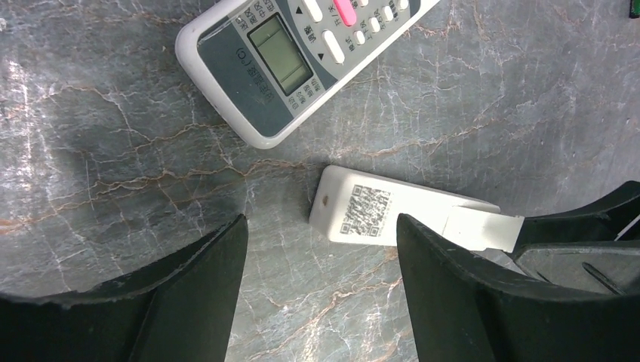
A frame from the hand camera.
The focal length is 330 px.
Q: Of the screen remote near x=281, y=56 and the face-down white remote near x=381, y=215, which do my fingertips lie closer to?
A: face-down white remote
